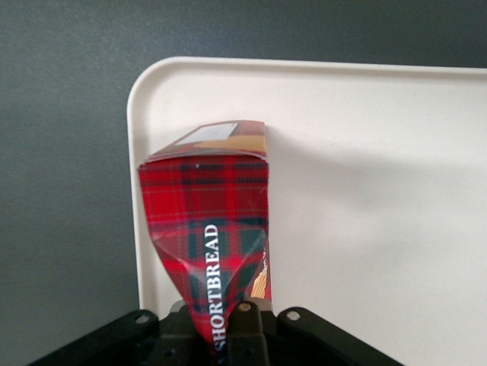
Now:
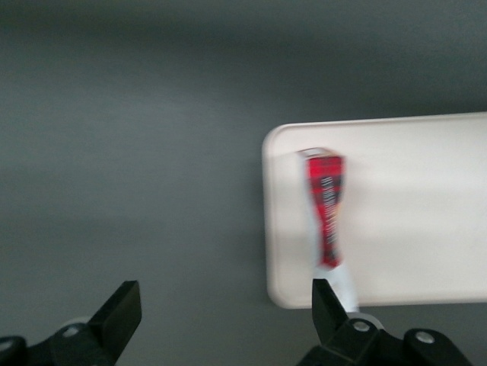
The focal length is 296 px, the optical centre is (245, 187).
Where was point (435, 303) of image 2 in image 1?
out of view
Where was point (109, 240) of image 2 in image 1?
out of view
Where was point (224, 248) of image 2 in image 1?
[53, 306]
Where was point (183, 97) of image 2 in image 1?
out of view
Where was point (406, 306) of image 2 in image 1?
out of view
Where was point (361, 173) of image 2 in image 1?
[331, 179]
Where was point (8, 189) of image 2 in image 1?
out of view
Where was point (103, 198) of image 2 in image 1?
out of view
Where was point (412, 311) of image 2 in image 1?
out of view
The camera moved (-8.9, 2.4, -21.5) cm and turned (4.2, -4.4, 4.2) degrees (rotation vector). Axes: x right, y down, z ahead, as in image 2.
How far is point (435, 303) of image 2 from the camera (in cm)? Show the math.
Same point in image 1: out of view, so can't triangulate
Depth ≈ 44.1 cm
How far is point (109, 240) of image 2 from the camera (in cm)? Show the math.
Same point in image 1: out of view, so can't triangulate
Depth ≈ 44.0 cm
